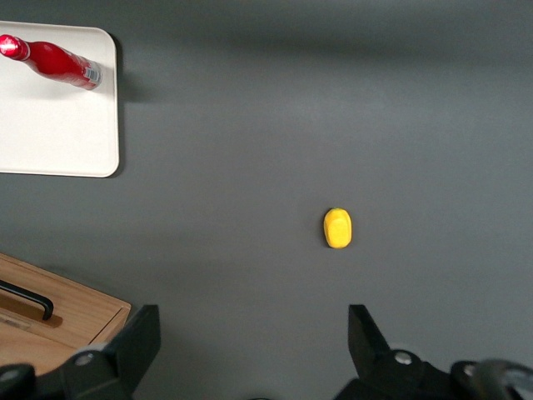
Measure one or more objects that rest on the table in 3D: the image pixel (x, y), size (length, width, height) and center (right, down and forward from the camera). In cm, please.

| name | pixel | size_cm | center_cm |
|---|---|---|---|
| yellow computer mouse | [337, 222] | [7.3, 4.9, 4.1] | [13.8, 5.2, 62.9] |

